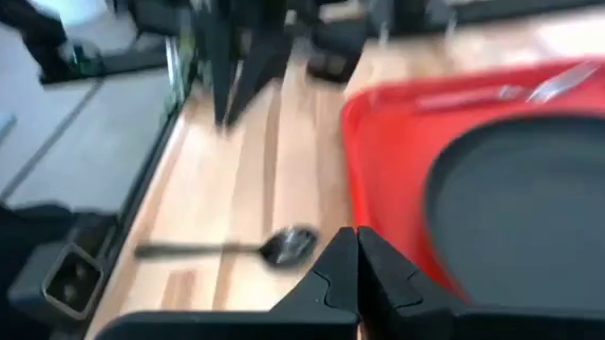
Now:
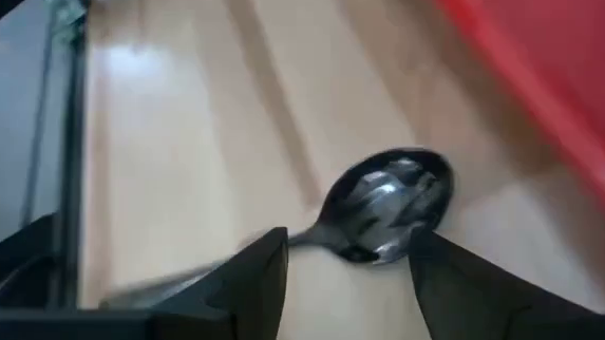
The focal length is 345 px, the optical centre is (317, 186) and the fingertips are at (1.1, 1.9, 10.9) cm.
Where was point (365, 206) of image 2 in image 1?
[282, 242]
